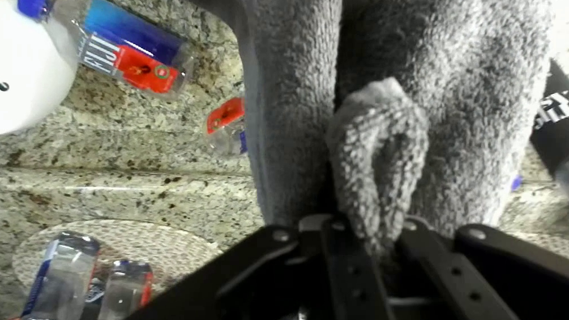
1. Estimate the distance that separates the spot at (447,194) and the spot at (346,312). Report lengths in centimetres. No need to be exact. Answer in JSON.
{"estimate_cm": 8}
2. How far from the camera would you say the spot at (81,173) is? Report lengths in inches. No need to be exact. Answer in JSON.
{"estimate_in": 21}
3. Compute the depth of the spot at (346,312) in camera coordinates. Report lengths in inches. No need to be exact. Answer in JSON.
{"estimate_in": 3}
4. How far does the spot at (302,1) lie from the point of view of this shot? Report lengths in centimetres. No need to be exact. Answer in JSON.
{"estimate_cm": 14}
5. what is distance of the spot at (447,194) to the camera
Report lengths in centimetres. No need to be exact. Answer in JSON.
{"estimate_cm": 15}
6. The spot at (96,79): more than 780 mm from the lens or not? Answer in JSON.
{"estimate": false}
